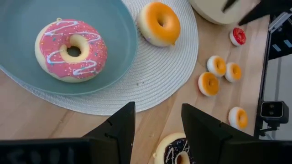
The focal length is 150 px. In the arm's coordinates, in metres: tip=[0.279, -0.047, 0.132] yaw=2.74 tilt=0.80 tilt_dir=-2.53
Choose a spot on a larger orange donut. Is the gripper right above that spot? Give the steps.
Larger orange donut: pixel (158, 23)
Spot straight below the gripper: (112, 119)
Gap right in the picture ~ 0.065 m
Gap up in the picture ~ 0.173 m
Picture right, in the arm's axes = (cos(yaw), sin(yaw)) = (cos(2.74), sin(2.74)) = (-0.920, 0.391)
Picture up, in the arm's axes = (-sin(yaw), cos(yaw)) = (-0.391, -0.920)
Move = gap right * picture right + gap up * picture up = 0.065 * (-0.920, 0.391) + 0.173 * (-0.391, -0.920) = (-0.127, -0.134) m
Target = tip + move = (0.279, -0.047) + (-0.127, -0.134) = (0.152, -0.181) m
Distance to move = sqrt((-0.127)**2 + (-0.134)**2) = 0.185 m
Lined up (within 0.02 m)? 0.185 >= 0.02, so no
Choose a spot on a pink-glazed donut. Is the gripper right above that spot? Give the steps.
Pink-glazed donut: pixel (72, 44)
Spot straight below the gripper: (112, 119)
Gap right in the picture ~ -0.068 m
Gap up in the picture ~ 0.093 m
Picture right, in the arm's axes = (cos(yaw), sin(yaw)) = (cos(2.74), sin(2.74)) = (-0.920, 0.391)
Picture up, in the arm's axes = (-sin(yaw), cos(yaw)) = (-0.391, -0.920)
Move = gap right * picture right + gap up * picture up = -0.068 * (-0.920, 0.391) + 0.093 * (-0.391, -0.920) = (0.026, -0.112) m
Target = tip + move = (0.279, -0.047) + (0.026, -0.112) = (0.305, -0.159) m
Distance to move = sqrt(0.026**2 + (-0.112)**2) = 0.115 m
Lined up (within 0.02 m)? 0.115 >= 0.02, so no
